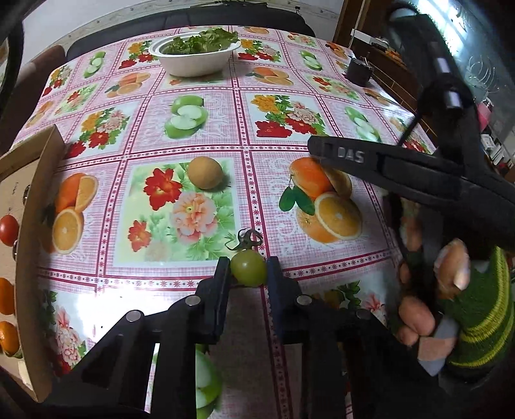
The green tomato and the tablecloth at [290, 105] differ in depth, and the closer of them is the green tomato.
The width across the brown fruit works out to 0.03 meters.
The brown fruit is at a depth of 0.14 meters.
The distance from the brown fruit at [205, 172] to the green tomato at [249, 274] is 0.08 meters.
